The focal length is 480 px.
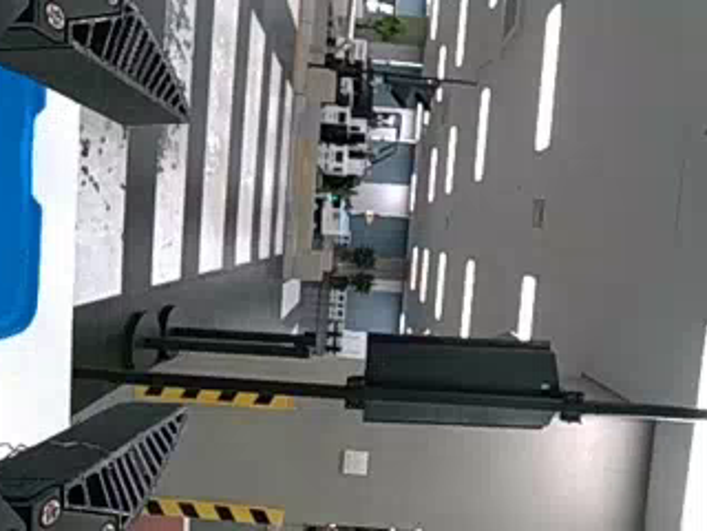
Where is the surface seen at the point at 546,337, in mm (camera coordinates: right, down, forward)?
(1596, 593, 3897)

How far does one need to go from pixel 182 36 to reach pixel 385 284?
1049.4cm

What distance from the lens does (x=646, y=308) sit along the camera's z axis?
258.1cm

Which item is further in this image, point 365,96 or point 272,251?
point 365,96

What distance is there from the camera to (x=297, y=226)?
723.6cm

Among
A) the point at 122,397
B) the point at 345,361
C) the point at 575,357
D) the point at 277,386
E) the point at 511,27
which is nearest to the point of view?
the point at 277,386

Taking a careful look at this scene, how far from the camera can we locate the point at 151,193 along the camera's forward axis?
2.50m

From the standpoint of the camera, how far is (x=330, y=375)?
2780 mm

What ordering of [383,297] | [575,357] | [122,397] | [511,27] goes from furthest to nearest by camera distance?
[383,297]
[511,27]
[575,357]
[122,397]

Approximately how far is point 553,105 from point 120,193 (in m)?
3.62

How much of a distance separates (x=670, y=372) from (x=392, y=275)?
1053.6 centimetres

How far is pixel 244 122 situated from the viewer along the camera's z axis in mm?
4183

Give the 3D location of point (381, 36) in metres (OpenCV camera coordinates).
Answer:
(0.674, -5.528, 11.463)

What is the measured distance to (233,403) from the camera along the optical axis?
2.45 metres

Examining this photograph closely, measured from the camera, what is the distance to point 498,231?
5551 mm

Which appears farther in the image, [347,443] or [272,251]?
[272,251]

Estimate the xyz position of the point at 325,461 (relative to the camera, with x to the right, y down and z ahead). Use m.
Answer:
(-0.141, 1.014, 2.477)

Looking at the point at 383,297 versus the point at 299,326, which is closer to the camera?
the point at 299,326

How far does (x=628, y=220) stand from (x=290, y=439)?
232.5cm

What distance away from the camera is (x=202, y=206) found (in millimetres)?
3301

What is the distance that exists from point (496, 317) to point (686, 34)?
11.052 ft

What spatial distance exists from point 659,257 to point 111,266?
2741 millimetres

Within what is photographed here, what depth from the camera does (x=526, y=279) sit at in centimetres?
443.6
